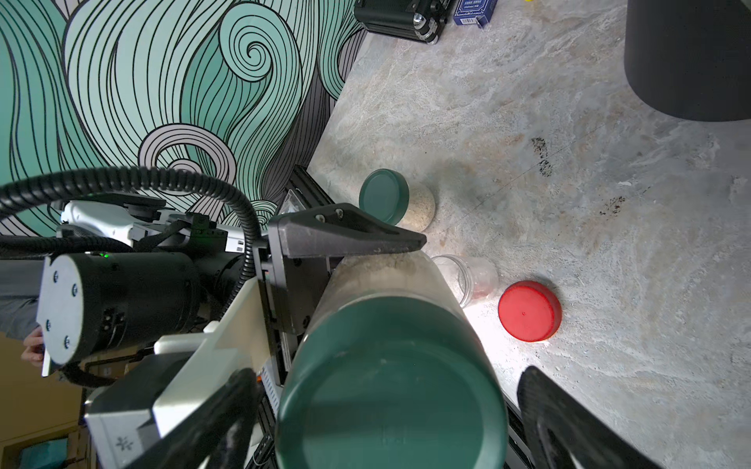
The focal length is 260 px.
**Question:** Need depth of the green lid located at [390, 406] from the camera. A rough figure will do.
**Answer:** 8 cm

